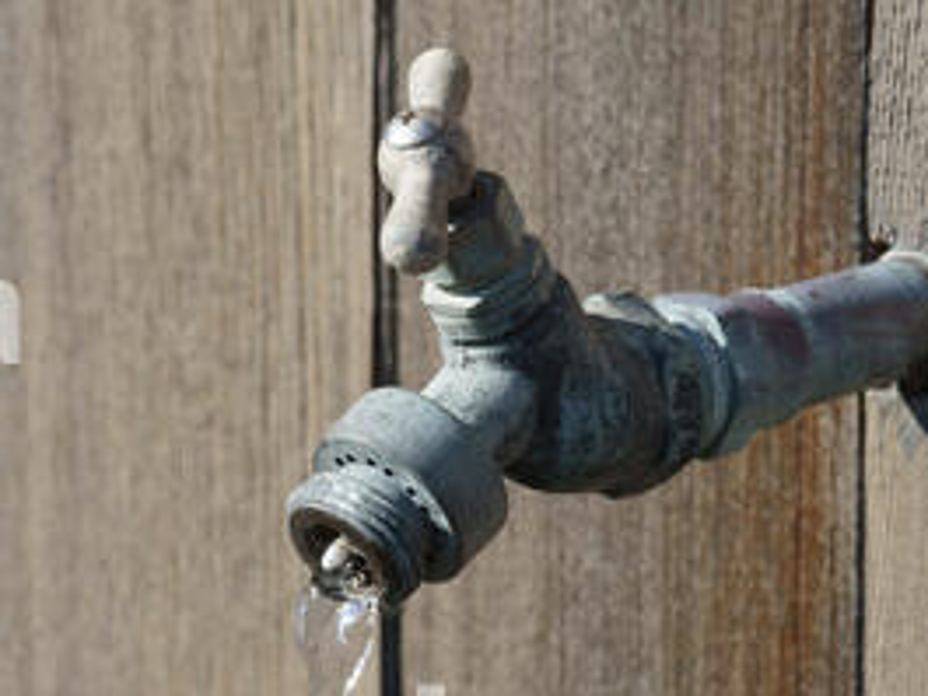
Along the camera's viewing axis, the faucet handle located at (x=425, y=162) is 74 cm out.
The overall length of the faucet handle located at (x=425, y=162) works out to 5 cm.
